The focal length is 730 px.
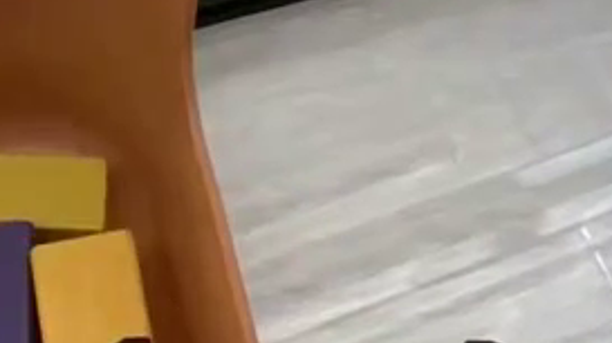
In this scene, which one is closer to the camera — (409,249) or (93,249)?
(93,249)

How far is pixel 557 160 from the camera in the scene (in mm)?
282

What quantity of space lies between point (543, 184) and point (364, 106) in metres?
0.071

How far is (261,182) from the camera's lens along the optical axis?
259mm

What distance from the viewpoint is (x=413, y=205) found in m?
0.265

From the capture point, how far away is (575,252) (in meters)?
0.267

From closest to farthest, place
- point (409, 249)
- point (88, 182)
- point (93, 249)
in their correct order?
point (93, 249), point (88, 182), point (409, 249)

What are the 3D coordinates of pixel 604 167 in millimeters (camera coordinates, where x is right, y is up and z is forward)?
(109, 1, 284)

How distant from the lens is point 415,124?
0.915 feet

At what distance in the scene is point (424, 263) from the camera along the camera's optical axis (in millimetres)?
256

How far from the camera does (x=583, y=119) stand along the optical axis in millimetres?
291

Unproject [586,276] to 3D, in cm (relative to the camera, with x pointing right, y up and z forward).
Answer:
(9.7, -3.8, 26.4)

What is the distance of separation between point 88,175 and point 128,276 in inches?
1.67

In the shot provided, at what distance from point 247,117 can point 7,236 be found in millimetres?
100

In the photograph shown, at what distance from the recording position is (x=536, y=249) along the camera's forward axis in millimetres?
265

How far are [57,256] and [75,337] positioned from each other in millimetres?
24

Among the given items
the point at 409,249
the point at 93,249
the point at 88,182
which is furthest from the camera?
the point at 409,249

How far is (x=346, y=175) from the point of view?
26.5cm

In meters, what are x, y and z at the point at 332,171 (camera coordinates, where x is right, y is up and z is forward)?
(0.009, -0.001, 0.265)

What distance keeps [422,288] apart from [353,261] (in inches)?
1.00

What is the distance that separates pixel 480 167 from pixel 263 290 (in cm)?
9.4
